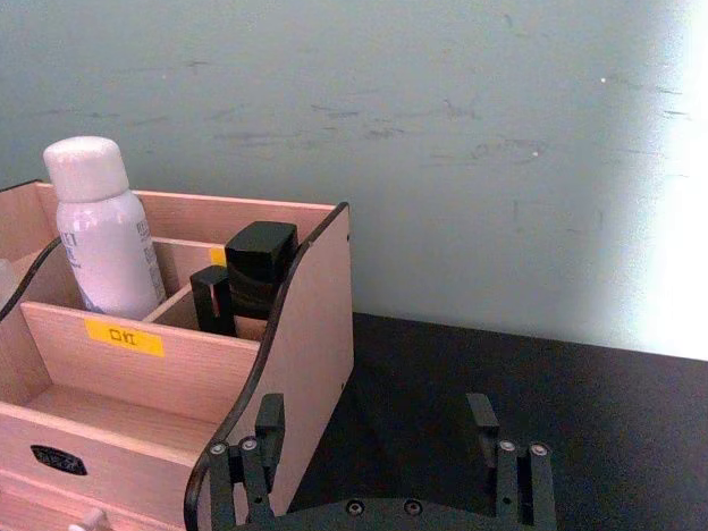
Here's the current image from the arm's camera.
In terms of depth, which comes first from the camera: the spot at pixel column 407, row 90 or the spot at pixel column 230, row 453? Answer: The spot at pixel column 230, row 453.
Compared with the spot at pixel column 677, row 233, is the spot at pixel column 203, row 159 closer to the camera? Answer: No.
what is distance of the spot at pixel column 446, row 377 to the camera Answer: 13.4 inches.
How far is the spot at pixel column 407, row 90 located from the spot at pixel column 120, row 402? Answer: 11.4 inches.
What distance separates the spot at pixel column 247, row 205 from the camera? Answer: 12.3 inches.
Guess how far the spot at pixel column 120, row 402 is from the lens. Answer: 10.5 inches.
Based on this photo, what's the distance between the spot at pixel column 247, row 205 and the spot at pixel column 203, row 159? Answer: 5.4 inches.
